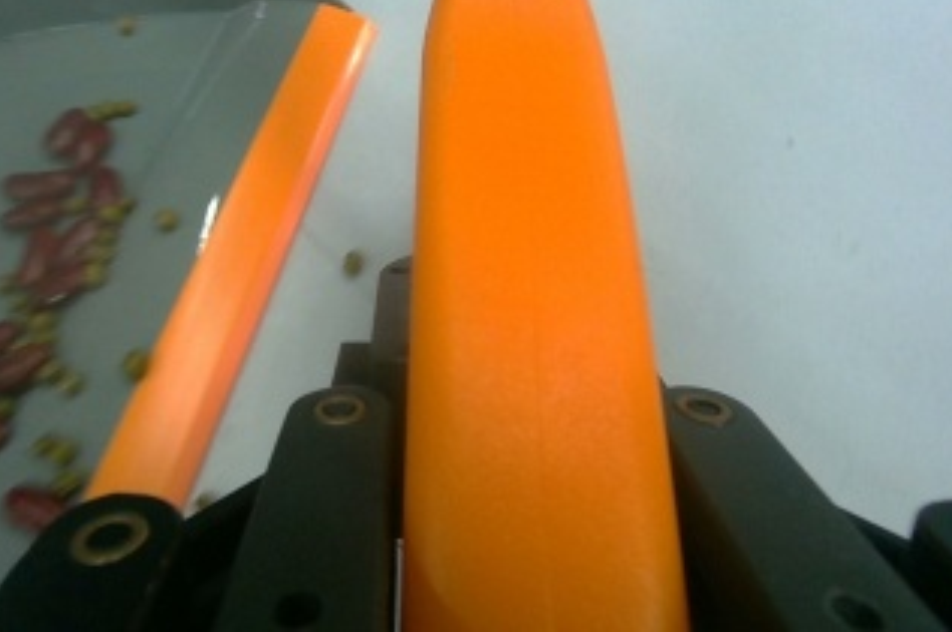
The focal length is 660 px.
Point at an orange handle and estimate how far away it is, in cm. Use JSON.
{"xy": [537, 507], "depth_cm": 6.2}
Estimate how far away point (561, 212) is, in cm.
7.7
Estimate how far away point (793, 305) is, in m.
0.145
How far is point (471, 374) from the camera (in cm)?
6.9
